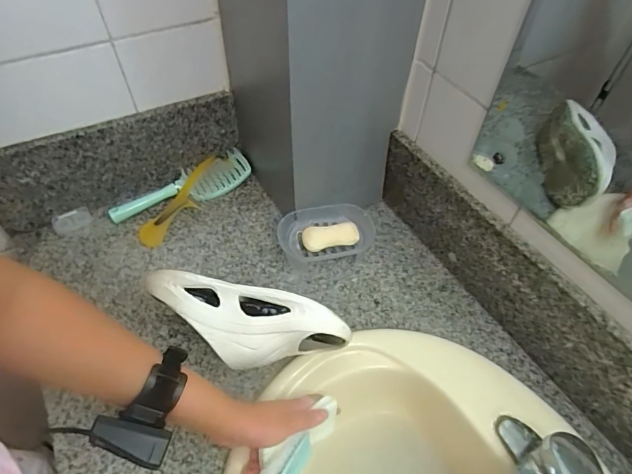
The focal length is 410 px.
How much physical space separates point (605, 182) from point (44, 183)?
89.7 cm

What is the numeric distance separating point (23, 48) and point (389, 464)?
71.3 cm

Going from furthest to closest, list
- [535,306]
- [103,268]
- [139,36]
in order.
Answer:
[103,268] > [139,36] > [535,306]

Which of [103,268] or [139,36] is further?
[103,268]

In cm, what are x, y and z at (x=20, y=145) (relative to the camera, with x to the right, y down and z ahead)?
(-41.7, -12.9, 59.8)

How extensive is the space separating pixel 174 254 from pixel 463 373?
0.47 metres

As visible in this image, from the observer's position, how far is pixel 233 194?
0.75m

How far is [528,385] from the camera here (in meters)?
0.56

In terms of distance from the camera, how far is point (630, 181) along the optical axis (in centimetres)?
81.9

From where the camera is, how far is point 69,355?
0.36 metres

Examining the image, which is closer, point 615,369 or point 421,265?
point 615,369

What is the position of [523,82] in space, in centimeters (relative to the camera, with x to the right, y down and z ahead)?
(51.7, -38.3, 99.9)

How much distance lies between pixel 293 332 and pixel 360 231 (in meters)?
0.24

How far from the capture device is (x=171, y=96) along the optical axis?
2.174 ft

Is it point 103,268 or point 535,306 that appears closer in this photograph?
point 535,306

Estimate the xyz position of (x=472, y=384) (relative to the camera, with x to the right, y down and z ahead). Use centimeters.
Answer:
(21.0, 19.7, 53.9)

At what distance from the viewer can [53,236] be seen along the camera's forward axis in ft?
2.23

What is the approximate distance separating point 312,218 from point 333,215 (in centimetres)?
3.5

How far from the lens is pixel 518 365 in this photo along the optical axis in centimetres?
57.3

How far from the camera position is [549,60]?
46.71 inches

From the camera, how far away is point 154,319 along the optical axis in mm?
604

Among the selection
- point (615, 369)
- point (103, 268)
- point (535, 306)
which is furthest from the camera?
point (103, 268)

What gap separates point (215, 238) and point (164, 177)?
161mm
